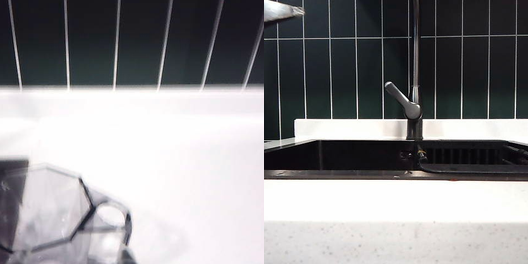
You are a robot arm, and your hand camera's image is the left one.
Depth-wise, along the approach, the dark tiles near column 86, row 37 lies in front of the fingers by 0.397 m.
